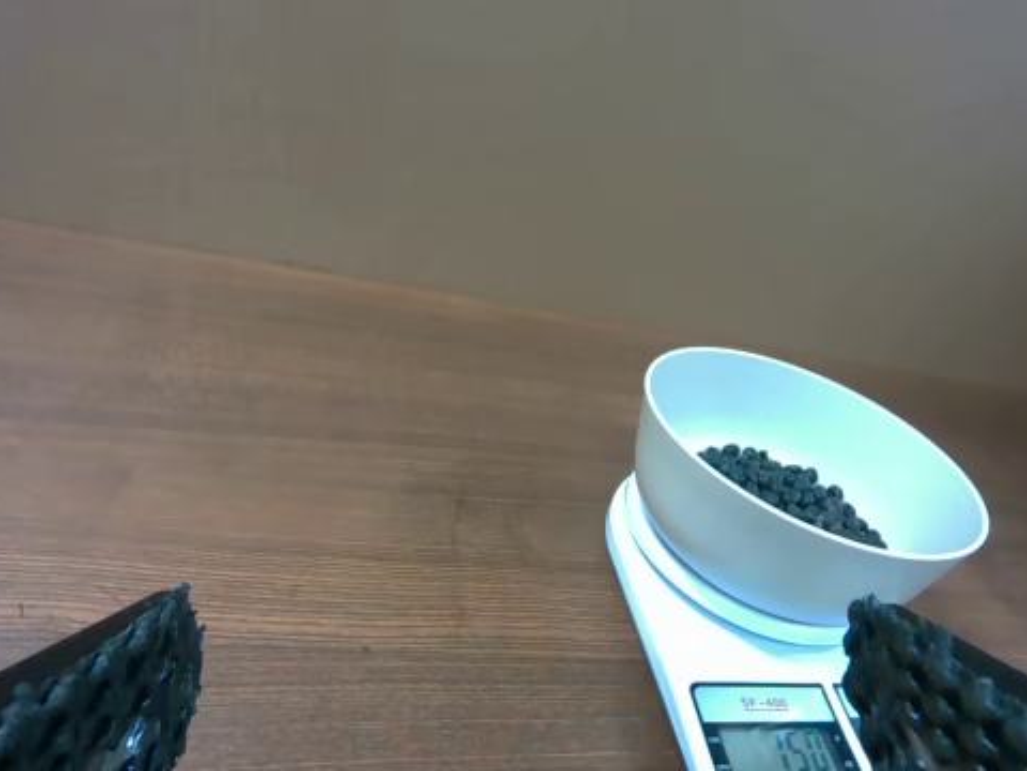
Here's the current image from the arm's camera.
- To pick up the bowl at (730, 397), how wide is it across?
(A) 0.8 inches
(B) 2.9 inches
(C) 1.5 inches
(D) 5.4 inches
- (D) 5.4 inches
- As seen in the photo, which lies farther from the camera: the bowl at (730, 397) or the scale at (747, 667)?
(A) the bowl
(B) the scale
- (A) the bowl
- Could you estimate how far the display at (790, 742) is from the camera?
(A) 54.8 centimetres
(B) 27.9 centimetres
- (B) 27.9 centimetres
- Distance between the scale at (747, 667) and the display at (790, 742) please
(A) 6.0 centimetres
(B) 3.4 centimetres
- (B) 3.4 centimetres
